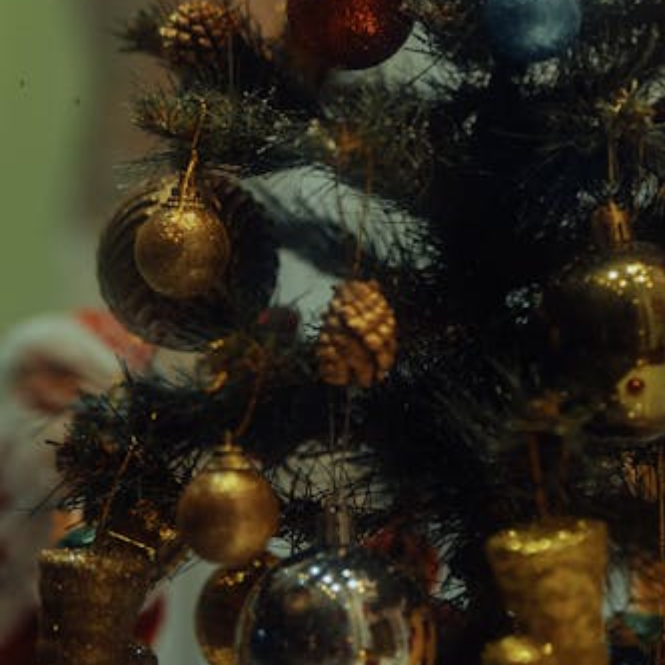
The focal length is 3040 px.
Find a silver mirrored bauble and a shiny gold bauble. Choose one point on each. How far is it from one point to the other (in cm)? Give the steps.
Silver mirrored bauble: pixel (336, 650), depth ≈ 88.9 cm
Shiny gold bauble: pixel (630, 342), depth ≈ 90.5 cm
Gap across the image ≈ 12.3 cm
Depth gap = 90.5 - 88.9 = 1.6 cm
Straight-line distance = √(gap across the image² + depth gap²) = √(12.3² + 1.6²) = 12.4 cm
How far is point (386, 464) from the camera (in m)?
0.97
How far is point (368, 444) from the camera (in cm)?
97.3
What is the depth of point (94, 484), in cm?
97.3
